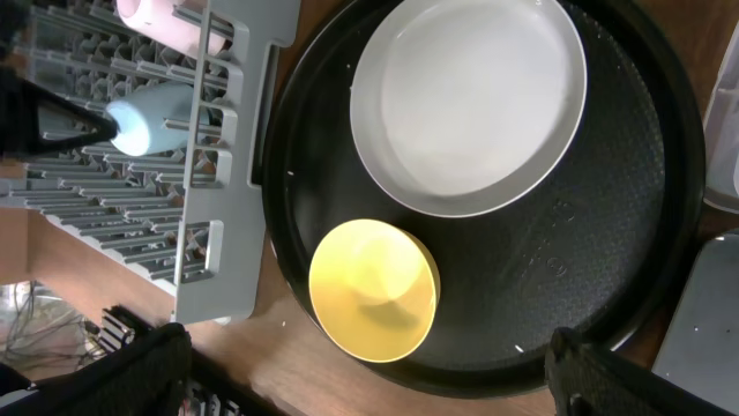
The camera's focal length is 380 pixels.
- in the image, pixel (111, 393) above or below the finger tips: below
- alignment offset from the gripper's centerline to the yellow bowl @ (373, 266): right 0.01 m; down 0.13 m
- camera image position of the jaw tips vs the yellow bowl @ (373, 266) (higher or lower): lower
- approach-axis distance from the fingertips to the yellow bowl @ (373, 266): 0.23 m
